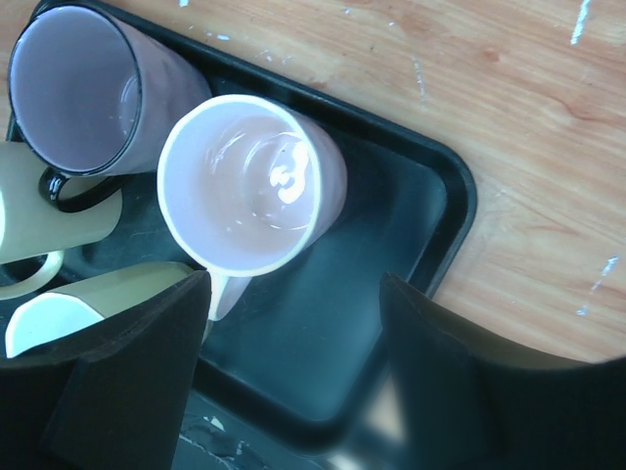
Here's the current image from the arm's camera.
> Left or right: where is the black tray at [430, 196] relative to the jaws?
right
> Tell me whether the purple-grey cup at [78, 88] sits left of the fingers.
yes
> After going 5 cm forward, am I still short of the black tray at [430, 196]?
yes
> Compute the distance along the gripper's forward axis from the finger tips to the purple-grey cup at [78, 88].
about 14.3 cm
